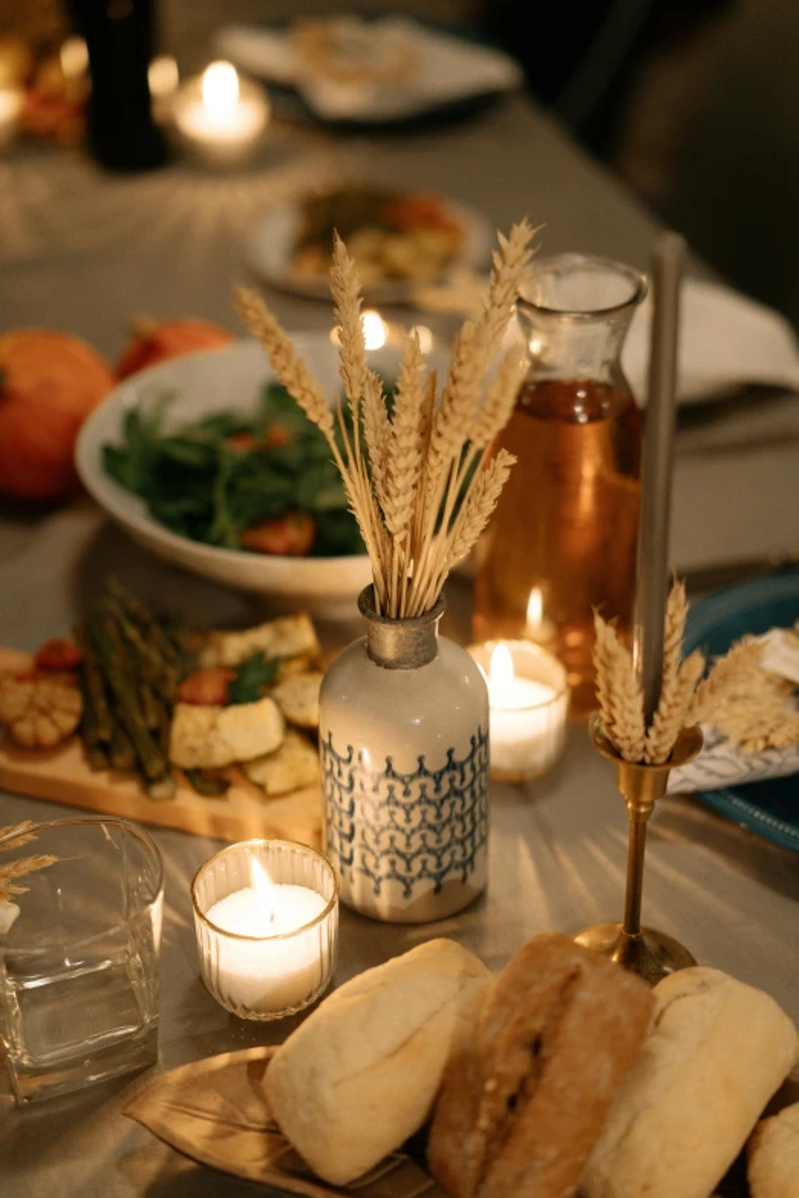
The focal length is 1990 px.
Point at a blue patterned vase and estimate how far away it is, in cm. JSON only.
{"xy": [406, 771], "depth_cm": 91.7}
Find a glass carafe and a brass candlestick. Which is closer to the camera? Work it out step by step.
Glass carafe: at (567, 470), depth ≈ 103.2 cm
Brass candlestick: at (642, 807), depth ≈ 87.1 cm
Comparison: 87.1 < 103.2
Closer: brass candlestick
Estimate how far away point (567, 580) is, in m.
1.054
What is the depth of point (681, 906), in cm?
98.4
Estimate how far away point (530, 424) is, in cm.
102.9
